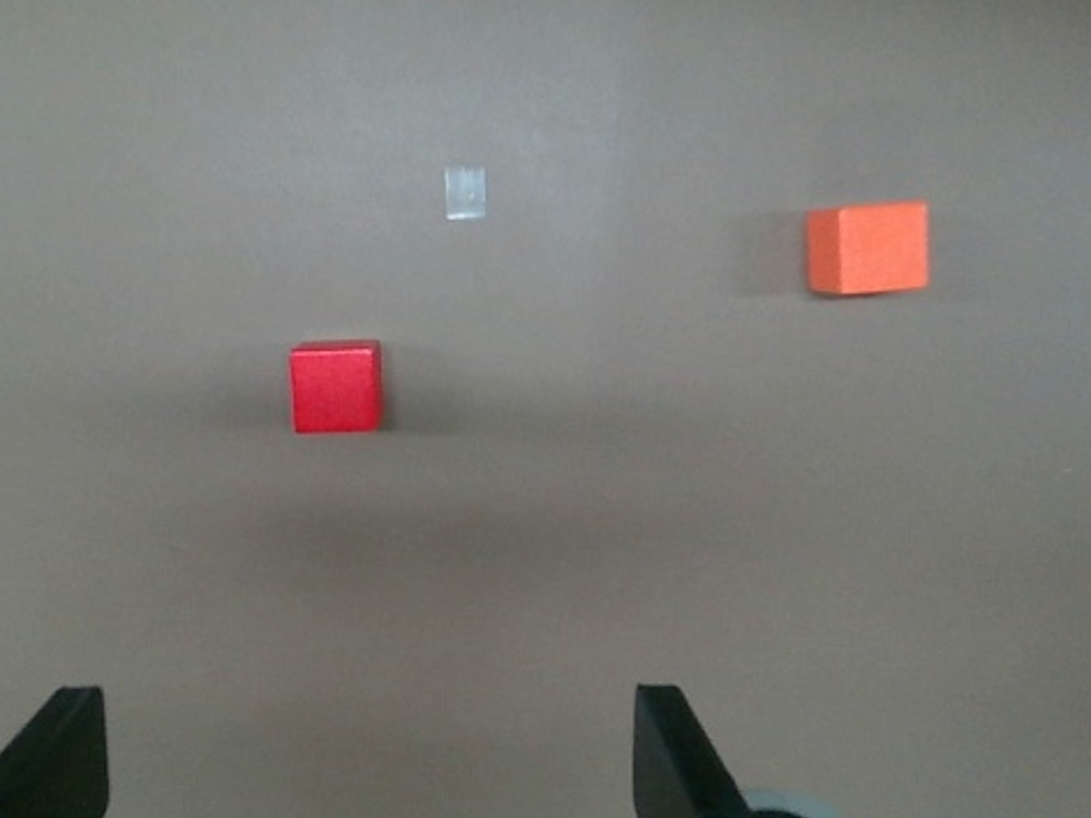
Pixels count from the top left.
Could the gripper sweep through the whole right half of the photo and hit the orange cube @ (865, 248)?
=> yes
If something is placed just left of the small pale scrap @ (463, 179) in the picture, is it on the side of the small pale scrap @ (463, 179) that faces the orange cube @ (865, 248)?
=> no
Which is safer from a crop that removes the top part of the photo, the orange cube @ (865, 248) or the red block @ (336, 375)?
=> the red block
